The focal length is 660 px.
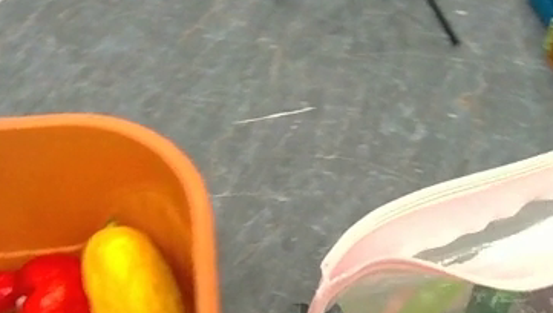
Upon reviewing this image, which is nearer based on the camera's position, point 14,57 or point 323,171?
point 323,171

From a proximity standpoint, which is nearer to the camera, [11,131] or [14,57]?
[11,131]

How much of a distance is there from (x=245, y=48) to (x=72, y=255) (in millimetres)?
292

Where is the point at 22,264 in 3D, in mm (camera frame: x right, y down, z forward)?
(-161, 70, 428)

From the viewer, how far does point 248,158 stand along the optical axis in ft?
1.808

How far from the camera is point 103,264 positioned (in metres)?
0.376

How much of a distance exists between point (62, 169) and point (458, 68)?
38.8 centimetres

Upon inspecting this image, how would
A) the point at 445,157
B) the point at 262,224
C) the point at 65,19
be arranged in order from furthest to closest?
1. the point at 65,19
2. the point at 445,157
3. the point at 262,224

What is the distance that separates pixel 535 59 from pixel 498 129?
0.104m

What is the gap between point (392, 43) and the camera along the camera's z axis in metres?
0.642

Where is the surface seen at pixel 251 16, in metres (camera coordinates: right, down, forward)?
(-0.022, -0.134, 0.670)

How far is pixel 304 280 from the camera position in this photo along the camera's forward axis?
0.475 meters

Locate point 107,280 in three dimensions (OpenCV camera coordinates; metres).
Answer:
(-0.094, 0.070, 0.372)

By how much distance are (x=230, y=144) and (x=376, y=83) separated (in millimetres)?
147

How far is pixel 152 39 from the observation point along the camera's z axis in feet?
2.136

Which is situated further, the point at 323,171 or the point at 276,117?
the point at 276,117

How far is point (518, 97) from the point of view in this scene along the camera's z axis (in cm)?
59.2

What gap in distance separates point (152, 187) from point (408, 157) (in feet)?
0.845

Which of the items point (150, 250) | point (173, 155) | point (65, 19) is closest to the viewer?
point (173, 155)

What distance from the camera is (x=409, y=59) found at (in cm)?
62.7

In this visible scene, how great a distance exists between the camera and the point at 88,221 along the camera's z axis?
15.87 inches

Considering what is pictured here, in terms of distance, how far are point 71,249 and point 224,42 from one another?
0.950ft

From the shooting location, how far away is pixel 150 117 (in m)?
0.585
